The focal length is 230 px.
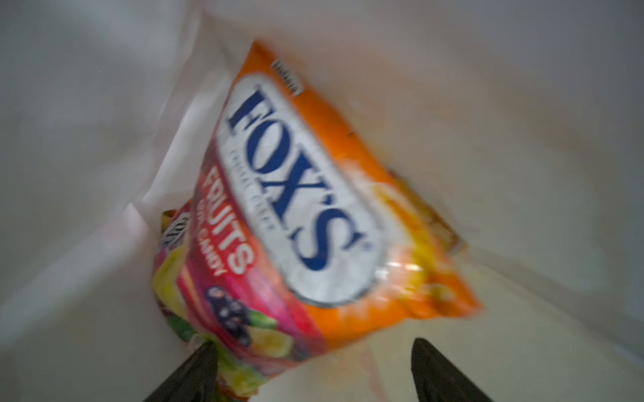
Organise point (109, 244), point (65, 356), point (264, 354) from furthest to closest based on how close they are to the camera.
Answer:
point (109, 244) > point (65, 356) > point (264, 354)

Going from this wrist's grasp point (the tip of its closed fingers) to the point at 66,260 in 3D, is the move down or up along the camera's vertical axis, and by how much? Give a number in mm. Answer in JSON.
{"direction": "up", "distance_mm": 31}

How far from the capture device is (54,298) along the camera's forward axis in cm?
11.5

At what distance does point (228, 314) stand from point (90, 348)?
0.09 metres

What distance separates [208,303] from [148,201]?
108 millimetres

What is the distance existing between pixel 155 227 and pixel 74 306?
0.183ft

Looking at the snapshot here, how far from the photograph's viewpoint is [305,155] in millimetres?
76

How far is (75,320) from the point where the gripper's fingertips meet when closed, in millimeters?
124

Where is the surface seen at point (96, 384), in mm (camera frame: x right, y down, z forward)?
(-108, 76, 111)

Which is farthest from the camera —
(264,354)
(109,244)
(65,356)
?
(109,244)

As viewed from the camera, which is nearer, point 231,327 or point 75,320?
point 231,327

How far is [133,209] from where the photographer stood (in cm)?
15.2

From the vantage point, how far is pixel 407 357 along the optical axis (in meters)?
0.20

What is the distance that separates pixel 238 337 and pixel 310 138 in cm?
7.5

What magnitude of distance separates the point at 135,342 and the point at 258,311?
94 mm

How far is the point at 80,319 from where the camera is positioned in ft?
0.39

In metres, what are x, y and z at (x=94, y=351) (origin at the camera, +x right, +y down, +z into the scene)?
(-0.113, 0.063, 0.115)

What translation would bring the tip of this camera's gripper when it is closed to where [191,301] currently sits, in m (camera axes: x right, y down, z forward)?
(-0.052, -0.018, 0.004)

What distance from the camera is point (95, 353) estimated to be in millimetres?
115

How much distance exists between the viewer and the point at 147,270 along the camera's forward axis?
0.470 feet

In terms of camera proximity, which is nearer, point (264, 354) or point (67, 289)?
point (264, 354)

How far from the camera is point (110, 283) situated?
0.13 m

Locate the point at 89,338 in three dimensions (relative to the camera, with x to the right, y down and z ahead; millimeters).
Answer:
(-116, 57, 116)

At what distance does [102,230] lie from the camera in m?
0.14

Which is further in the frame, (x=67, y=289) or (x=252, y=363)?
(x=67, y=289)
